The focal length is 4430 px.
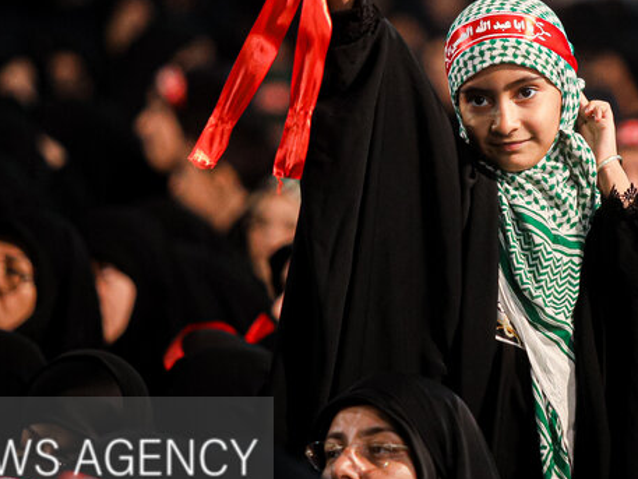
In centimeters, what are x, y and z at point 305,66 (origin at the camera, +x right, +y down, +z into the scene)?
(-2, -23, 586)

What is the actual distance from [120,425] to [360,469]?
126 cm

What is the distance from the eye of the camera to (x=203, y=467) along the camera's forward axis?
217 inches

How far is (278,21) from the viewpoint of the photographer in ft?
19.6

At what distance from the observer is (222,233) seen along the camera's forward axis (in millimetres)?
11084

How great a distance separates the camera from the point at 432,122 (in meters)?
5.99

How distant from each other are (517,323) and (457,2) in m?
14.8

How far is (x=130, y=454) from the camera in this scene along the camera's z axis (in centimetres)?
603

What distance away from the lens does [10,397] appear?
7.38 meters

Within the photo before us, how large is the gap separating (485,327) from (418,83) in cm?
37

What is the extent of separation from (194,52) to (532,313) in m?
9.35

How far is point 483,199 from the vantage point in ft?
19.9

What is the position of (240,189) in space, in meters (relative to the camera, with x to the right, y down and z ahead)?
(-0.21, -0.14, 12.10)

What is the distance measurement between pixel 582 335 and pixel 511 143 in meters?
0.29

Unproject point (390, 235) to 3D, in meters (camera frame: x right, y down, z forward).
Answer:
(0.10, -0.01, 6.00)

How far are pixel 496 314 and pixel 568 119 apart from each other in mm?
291

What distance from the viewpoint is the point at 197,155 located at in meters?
6.07

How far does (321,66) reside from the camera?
19.3 feet
